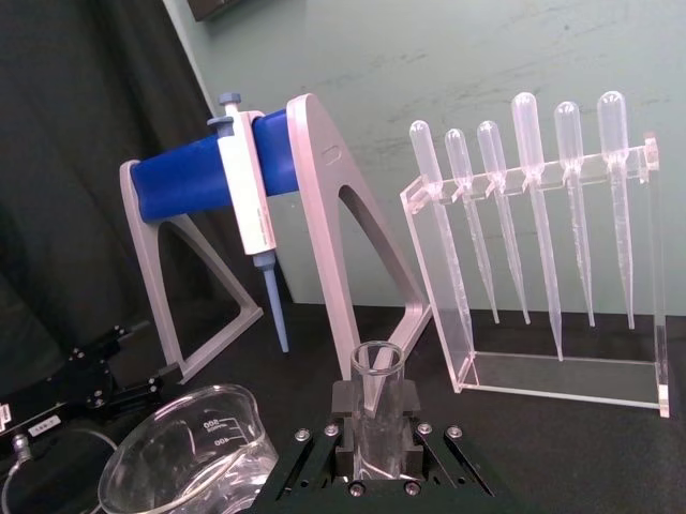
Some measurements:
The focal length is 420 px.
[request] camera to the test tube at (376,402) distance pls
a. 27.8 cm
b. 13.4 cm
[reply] b
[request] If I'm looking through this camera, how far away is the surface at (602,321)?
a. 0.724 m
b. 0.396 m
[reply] b
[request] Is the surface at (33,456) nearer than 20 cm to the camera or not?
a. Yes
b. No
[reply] b
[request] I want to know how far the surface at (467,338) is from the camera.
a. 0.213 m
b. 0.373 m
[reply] b
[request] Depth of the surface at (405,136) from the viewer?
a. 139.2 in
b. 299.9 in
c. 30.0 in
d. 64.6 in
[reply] c
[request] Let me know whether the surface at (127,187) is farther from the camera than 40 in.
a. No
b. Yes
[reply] a
